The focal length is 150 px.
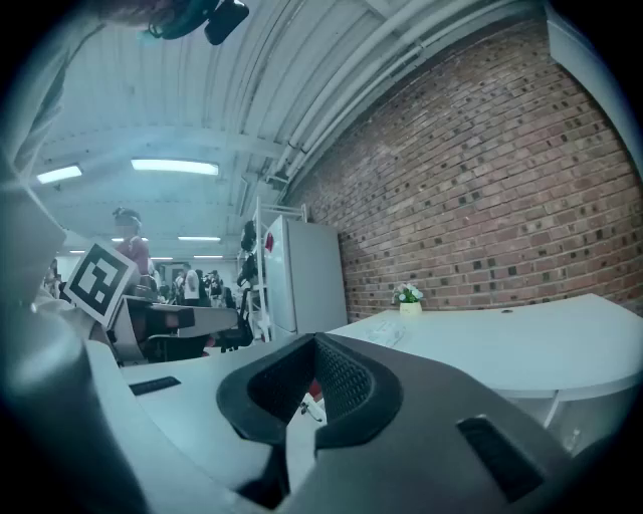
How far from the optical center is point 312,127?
140.4cm

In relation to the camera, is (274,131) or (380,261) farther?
(274,131)

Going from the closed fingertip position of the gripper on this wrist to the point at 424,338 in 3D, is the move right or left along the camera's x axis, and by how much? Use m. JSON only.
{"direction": "right", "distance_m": 0.401}

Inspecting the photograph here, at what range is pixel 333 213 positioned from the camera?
4.978ft

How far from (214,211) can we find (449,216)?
3.940 meters

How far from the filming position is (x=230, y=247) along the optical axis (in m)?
3.750

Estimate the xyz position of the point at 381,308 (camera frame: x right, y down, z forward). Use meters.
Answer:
(0.460, 0.389, 1.072)

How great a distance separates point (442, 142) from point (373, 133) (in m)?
0.619

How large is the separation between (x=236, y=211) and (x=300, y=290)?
2.521 m

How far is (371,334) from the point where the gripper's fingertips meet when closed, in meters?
0.519

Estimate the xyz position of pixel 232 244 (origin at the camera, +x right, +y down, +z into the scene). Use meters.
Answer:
(-2.373, -0.353, 3.752)

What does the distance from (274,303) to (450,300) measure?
1249 millimetres

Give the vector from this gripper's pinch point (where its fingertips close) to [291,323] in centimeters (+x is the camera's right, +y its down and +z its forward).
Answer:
(-19.2, 40.7, 88.6)

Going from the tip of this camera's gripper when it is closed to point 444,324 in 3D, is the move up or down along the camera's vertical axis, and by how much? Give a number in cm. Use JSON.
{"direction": "down", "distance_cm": 24.8}

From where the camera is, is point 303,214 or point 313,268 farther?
point 303,214

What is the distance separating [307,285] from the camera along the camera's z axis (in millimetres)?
1115

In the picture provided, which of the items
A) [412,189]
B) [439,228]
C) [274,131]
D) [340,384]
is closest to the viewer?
[340,384]

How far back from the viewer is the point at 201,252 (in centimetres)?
354.5

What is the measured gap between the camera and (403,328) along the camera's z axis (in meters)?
0.537

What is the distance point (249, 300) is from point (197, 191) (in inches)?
89.51

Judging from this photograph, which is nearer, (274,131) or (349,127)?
(349,127)

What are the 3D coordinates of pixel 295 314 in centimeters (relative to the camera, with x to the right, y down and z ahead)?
(-17.3, 40.3, 102.1)

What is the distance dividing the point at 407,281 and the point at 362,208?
0.682 meters

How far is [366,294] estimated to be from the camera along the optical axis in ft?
3.906

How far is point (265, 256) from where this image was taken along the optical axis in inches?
53.80

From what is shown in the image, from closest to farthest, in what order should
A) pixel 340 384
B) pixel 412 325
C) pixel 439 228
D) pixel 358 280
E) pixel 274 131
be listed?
pixel 340 384 < pixel 412 325 < pixel 439 228 < pixel 358 280 < pixel 274 131

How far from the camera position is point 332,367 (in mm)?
82
